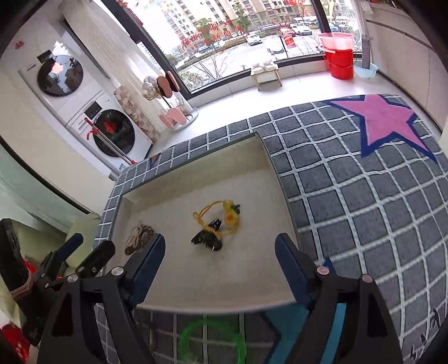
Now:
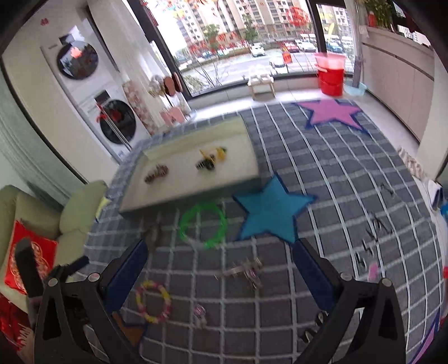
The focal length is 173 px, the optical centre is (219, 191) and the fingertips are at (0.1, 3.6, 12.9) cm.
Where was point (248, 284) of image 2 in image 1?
out of view
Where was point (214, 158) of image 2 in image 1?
[221, 225]
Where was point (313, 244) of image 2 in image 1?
out of view
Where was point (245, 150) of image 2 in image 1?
[273, 207]
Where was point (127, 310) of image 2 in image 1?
out of view
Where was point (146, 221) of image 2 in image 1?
[138, 314]
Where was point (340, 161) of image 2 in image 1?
[417, 224]
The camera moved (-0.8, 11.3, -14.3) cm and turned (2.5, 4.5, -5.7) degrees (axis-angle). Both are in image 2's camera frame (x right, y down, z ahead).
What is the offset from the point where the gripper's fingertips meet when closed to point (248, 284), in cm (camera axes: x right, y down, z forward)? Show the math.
Same point in image 1: out of view, so can't triangulate
Estimated depth ≈ 18.9 cm
Right of the camera ≈ 3.6 cm
Down from the camera ≈ 11.5 cm
From the fingertips = (right, down, depth) - fingertips = (3.6, 11.5, 18.9) - (0.1, 3.6, 12.9) = (3.5, 7.9, 6.0) cm
If I closed now, would that point be between the fingertips? no
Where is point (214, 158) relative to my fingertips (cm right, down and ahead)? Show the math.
Same point in image 1: (221, 225)
Lens distortion: small
Corrected for the turn = (221, 225) rotated by (-2.5, -4.5, 5.7) degrees = (204, 232)
Disparity in y = 232 - 158 = 74 px
Pixels from centre = 232 - 191 = 41 px
Depth = (focal length · move down - pixels from centre · move ahead) / disparity = (173 · 11.3 - 41 · (-14.3)) / 74 = (1954.9 - (-586.3)) / 74 = 2541.2 / 74 = 34.3 cm
Right of the camera ≈ -0.9 cm
Down from the camera ≈ -6.7 cm
From the fingertips = (right, down, depth) - fingertips = (-0.9, -6.7, 34.3) - (0.1, 3.6, 12.9) = (-1.0, -10.3, 21.4) cm
If I closed now, would that point be between the fingertips? no
